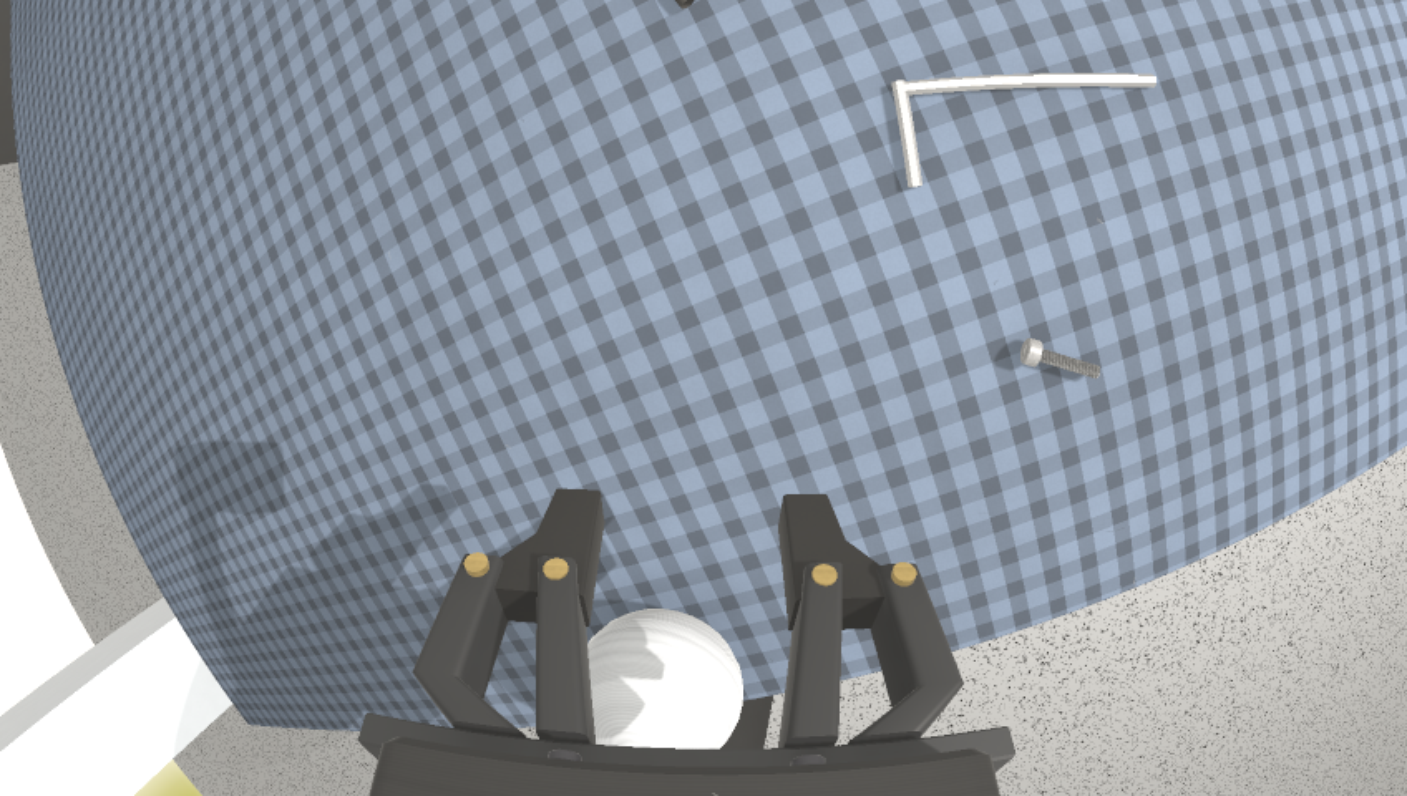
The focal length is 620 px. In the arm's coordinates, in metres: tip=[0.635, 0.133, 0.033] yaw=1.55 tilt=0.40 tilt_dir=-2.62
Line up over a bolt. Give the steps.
Bolt: at (1054, 359)
Going straight down, the gripper lands at: (738, 415)
Gap right in the image ≈ 0.091 m
Gap up in the image ≈ 0.027 m
Image right, in the arm's axes = (cos(yaw), sin(yaw)) = (cos(1.55), sin(1.55)) = (0.021, 1.000)
Image up, in the arm's axes = (-sin(yaw), cos(yaw)) = (-1.000, 0.021)
Move = gap right × image right + gap up × image up = 0.091 × (0.021, 1.000) + 0.027 × (-1.000, 0.021) = (-0.025, 0.092) m
Goal = tip + move = (0.635, 0.133) + (-0.025, 0.092) = (0.610, 0.225) m
Distance to move = √((-0.025)² + 0.092²) = 0.095 m
Lined up already (within 0.02 m)? 0.095 ≥ 0.02, so no
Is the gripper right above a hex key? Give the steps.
Hex key: at (991, 83)
Going straight down, the gripper lands at: (738, 415)
Gap right in the image ≈ 0.066 m
Gap up in the image ≈ 0.101 m
Image right, in the arm's axes = (cos(yaw), sin(yaw)) = (cos(1.55), sin(1.55)) = (0.021, 1.000)
Image up, in the arm's axes = (-sin(yaw), cos(yaw)) = (-1.000, 0.021)
Move = gap right × image right + gap up × image up = 0.066 × (0.021, 1.000) + 0.101 × (-1.000, 0.021) = (-0.100, 0.068) m
Goal = tip + move = (0.635, 0.133) + (-0.100, 0.068) = (0.535, 0.201) m
Distance to move = √((-0.100)² + 0.068²) = 0.121 m
Lined up (within 0.02 m)? 0.121 ≥ 0.02, so no
